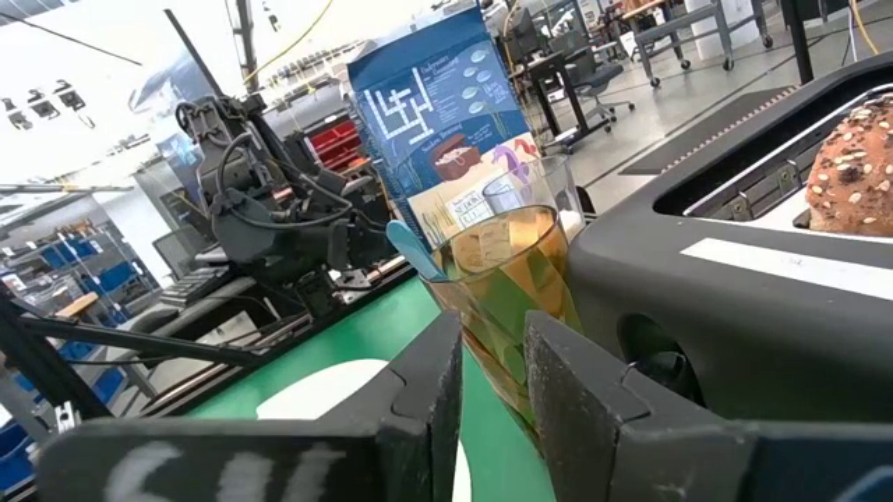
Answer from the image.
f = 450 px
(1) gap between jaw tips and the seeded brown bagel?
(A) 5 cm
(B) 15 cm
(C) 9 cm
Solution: B
